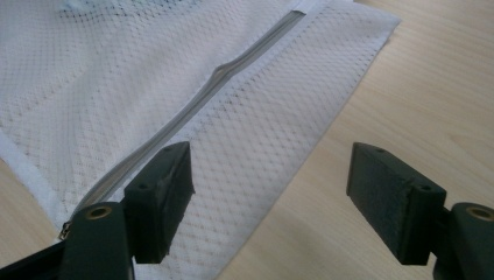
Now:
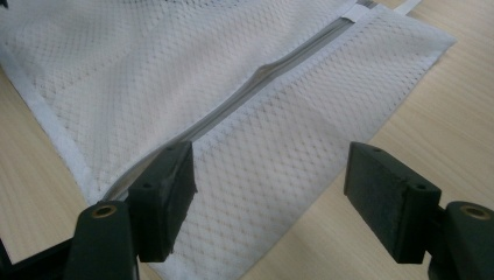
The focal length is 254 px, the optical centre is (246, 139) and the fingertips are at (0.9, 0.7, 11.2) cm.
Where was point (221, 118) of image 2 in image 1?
[184, 123]
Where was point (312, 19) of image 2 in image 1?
[265, 15]
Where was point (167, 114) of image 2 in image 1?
[130, 127]
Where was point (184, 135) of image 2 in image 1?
[148, 145]
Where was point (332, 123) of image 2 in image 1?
[292, 112]
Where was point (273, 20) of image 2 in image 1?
[227, 21]
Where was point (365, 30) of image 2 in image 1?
[316, 20]
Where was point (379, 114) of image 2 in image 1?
[337, 98]
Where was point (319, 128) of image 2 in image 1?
[281, 120]
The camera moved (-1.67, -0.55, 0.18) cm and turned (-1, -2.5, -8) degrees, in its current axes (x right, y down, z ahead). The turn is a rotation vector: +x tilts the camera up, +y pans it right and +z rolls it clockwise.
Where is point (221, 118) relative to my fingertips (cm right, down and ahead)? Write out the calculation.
Match in image 1: (184, 123)
Lens distortion: small
Without the rotation = (184, 123) rotated by (1, 2.5, 8) degrees = (199, 111)
Disparity in x = 199 - 221 = -22 px
Pixels from centre = 199 - 246 = -47 px
Depth = (focal length * move right - pixels from centre * move ahead) / disparity = (254 * (-1.67) - (-47) * 0.18) / (-22) = (-424.18 - (-8.46)) / (-22) = -415.72 / (-22) = 18.9 cm
Right of the camera = (x - centre x) * depth / focal length = (221 - 246) * 18.9 / 254 = -1.9 cm
Down from the camera = (y - centre y) * depth / focal length = (118 - 139) * 18.9 / 254 = -1.6 cm
From the fingertips = (right, down, depth) - fingertips = (-1.9, -1.6, 18.9) - (0.9, 0.7, 11.2) = (-2.8, -2.3, 7.7) cm
Between the fingers? no
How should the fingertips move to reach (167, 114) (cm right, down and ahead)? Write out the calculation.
Match in image 1: (130, 127)
Lens distortion: small
Without the rotation = (130, 127) rotated by (1, 2.5, 8) degrees = (146, 108)
Disparity in x = 146 - 167 = -21 px
Pixels from centre = 146 - 246 = -100 px
Depth = (focal length * move right - pixels from centre * move ahead) / disparity = (254 * (-1.67) - (-100) * 0.18) / (-21) = (-424.18 - (-18)) / (-21) = -406.18 / (-21) = 19.3 cm
Right of the camera = (x - centre x) * depth / focal length = (167 - 246) * 19.3 / 254 = -6.0 cm
Down from the camera = (y - centre y) * depth / focal length = (114 - 139) * 19.3 / 254 = -1.9 cm
From the fingertips = (right, down, depth) - fingertips = (-6.0, -1.9, 19.3) - (0.9, 0.7, 11.2) = (-6.9, -2.6, 8.1) cm
Between the fingers? no
